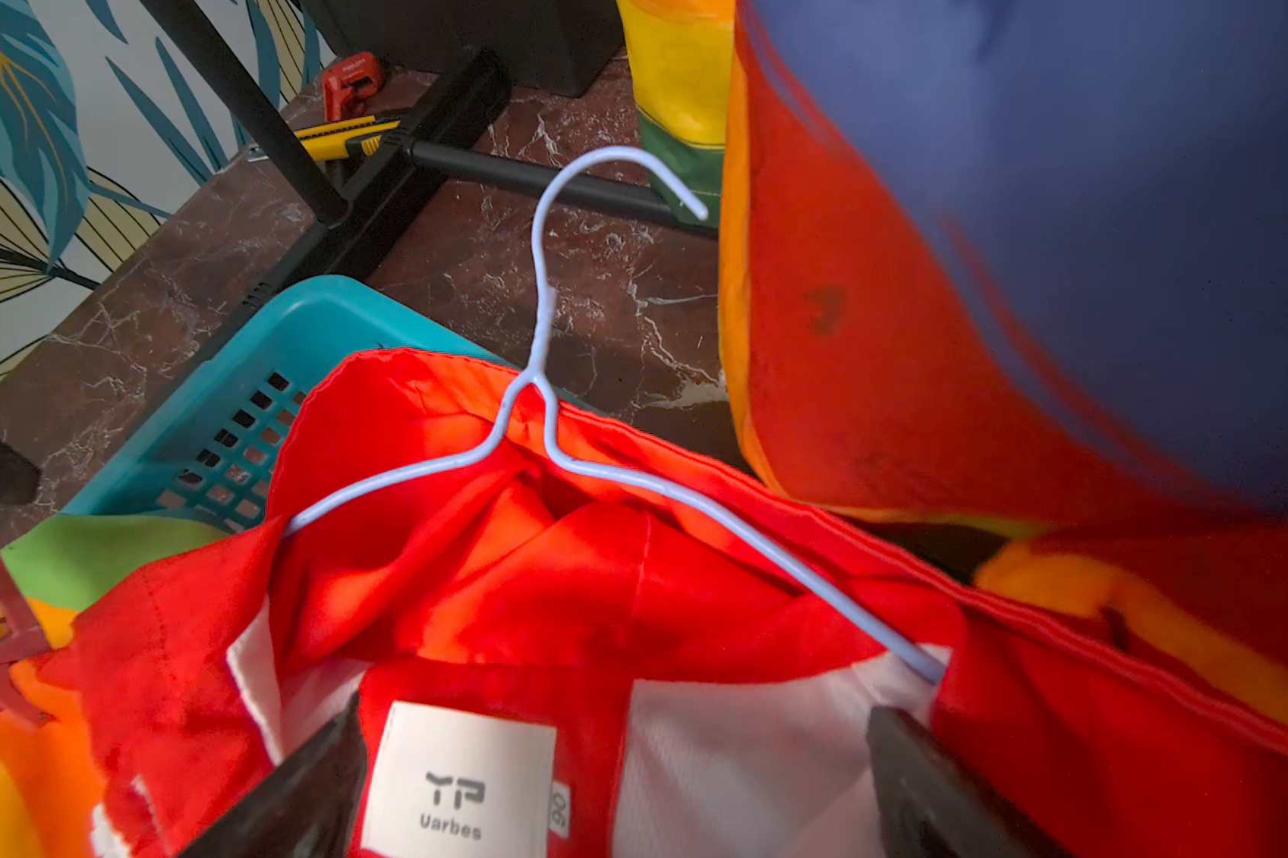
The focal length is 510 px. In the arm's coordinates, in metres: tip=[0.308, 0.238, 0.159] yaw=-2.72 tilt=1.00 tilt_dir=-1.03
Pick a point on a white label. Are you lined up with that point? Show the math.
White label: pixel (457, 803)
Spot straight below the gripper: (639, 739)
Error right in the picture ≈ -0.043 m
Error up in the picture ≈ -0.013 m
Picture right, in the arm's axes = (cos(yaw), sin(yaw)) = (cos(-2.72), sin(-2.72)) = (-0.912, -0.409)
Picture up, in the arm's axes = (-sin(yaw), cos(yaw)) = (0.409, -0.912)
Move = error right × picture right + error up × picture up = -0.043 × (-0.912, -0.409) + (-0.013) × (0.409, -0.912) = (0.034, 0.029) m
New position = tip + move = (0.308, 0.238) + (0.034, 0.029) = (0.342, 0.267) m
Length of the move = √(0.034² + 0.029²) = 0.045 m
Lined up (within 0.02 m)? 0.045 ≥ 0.02, so no
